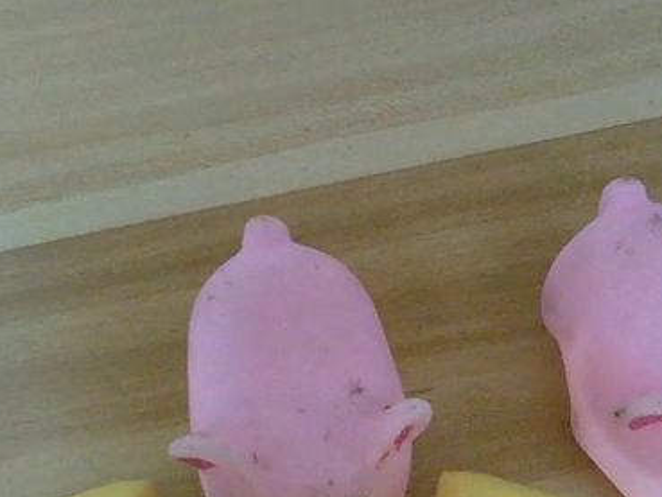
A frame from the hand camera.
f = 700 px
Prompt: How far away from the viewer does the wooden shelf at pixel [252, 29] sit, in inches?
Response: 6.1 in

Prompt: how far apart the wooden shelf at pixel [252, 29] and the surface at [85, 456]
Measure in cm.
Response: 9.5 cm

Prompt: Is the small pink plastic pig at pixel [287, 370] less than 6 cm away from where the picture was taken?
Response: No

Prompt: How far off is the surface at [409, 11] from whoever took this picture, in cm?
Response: 15.5 cm

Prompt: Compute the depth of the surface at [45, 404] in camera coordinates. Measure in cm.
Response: 11.7 cm

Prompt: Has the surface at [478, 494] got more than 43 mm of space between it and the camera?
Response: Yes

